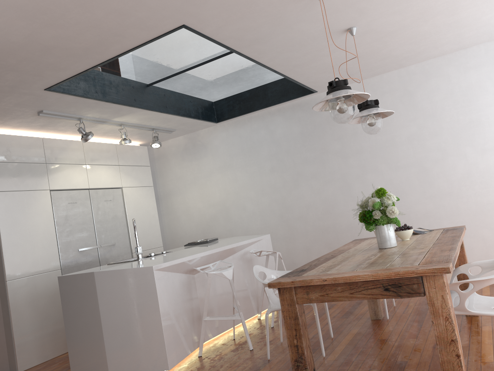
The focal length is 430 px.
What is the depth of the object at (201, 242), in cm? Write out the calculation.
Edge pixels: (184, 245), (217, 240)
Actual size ≈ 41.1 cm
Size in pixels = √((217 - 184)² + (245 - 240)²) = 33 px
Depth = focal length · actual size / size in pixels = 430 · 41.1 / 33 = 535.5 cm
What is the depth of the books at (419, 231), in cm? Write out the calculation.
Edge pixels: (396, 234), (431, 230)
Actual size ≈ 30.7 cm
Size in pixels = √((431 - 396)² + (234 - 230)²) = 35 px
Depth = focal length · actual size / size in pixels = 430 · 30.7 / 35 = 377.2 cm
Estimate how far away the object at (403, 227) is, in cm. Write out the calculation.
Edge pixels: (394, 229), (412, 226)
Actual size ≈ 14.2 cm
Size in pixels = √((412 - 394)² + (229 - 226)²) = 18 px
Depth = focal length · actual size / size in pixels = 430 · 14.2 / 18 = 339.2 cm
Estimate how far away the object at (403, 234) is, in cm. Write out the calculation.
Edge pixels: (395, 233), (413, 231)
Actual size ≈ 14.1 cm
Size in pixels = √((413 - 395)² + (233 - 231)²) = 18 px
Depth = focal length · actual size / size in pixels = 430 · 14.1 / 18 = 336.8 cm
